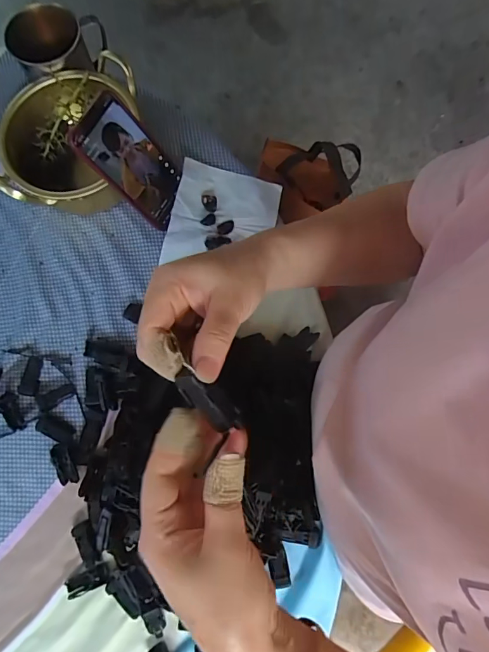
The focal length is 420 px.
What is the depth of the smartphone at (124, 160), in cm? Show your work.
Edges: (84, 114), (173, 203)
True size across the view: about 14.7 cm
Size in pixels = sqrt((173 - 84)^2 + (203 - 114)^2) = 126 px
Depth = focal length * true size / size in pixels = 420 * 14.7 / 126 = 49.0 cm
